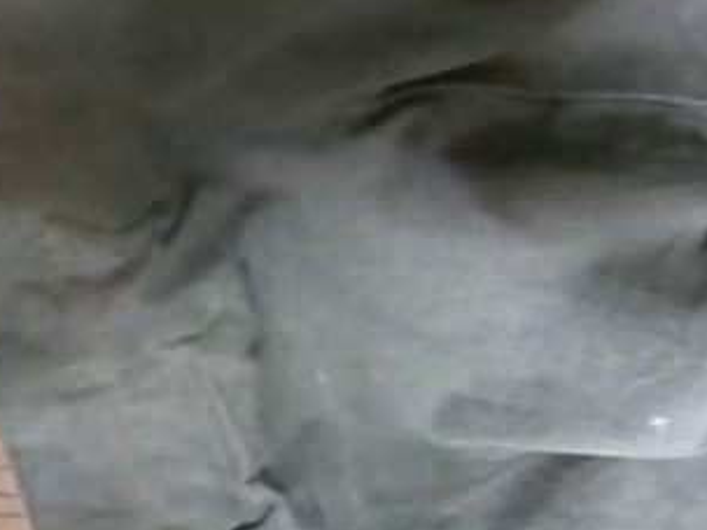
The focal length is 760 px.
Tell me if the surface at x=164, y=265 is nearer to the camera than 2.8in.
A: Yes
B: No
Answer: B
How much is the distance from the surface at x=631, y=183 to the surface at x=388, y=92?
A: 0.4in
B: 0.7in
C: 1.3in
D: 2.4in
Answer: D
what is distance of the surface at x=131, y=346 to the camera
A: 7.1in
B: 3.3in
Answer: A
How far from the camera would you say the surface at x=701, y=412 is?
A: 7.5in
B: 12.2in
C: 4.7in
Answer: A
